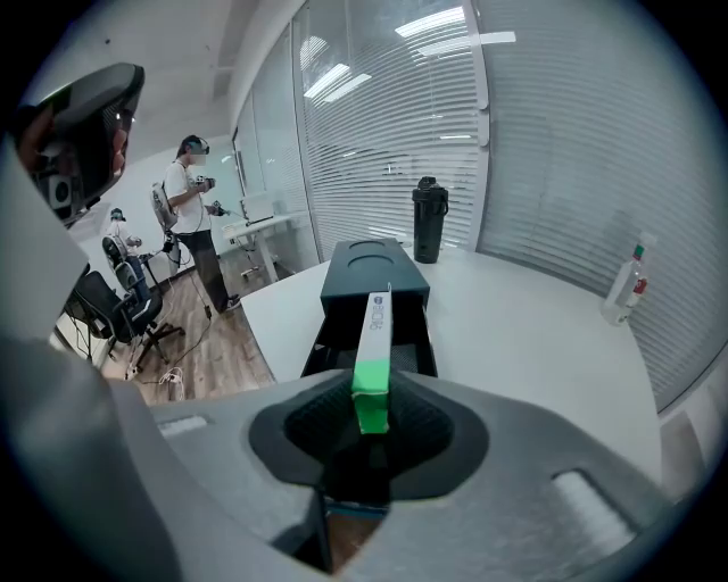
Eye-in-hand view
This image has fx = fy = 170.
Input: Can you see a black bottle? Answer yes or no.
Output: yes
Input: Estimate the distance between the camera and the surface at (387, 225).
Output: 0.75 m
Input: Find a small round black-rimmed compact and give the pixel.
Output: no small round black-rimmed compact visible
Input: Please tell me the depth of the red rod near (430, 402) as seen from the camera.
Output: red rod not found
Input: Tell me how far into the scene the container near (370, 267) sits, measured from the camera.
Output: 0.29 m
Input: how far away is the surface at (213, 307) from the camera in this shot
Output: 1.67 m
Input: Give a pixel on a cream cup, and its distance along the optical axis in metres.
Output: can't see any cream cup
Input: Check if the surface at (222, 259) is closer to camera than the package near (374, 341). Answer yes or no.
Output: no
